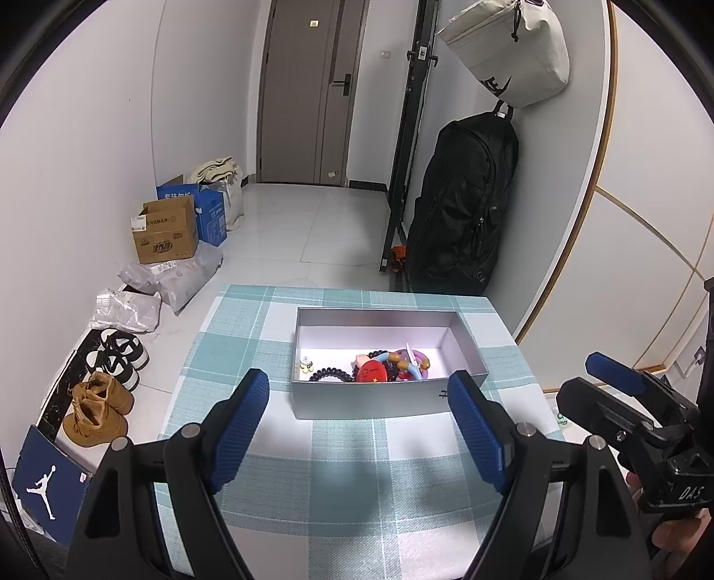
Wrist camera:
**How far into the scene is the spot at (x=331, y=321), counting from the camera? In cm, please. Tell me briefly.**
From the lens, the spot at (x=331, y=321) is about 30 centimeters away.

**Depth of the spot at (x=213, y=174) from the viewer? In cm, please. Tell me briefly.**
Relative to the camera, the spot at (x=213, y=174) sits at a depth of 116 centimeters.

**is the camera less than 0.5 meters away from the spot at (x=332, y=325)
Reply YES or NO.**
YES

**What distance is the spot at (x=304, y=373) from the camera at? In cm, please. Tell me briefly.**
The distance between the lens and the spot at (x=304, y=373) is 29 centimeters.

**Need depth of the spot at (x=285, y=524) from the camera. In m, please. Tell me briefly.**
Seen from the camera, the spot at (x=285, y=524) lies at a depth of 0.16 meters.

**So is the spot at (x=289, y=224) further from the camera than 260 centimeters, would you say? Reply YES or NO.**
NO

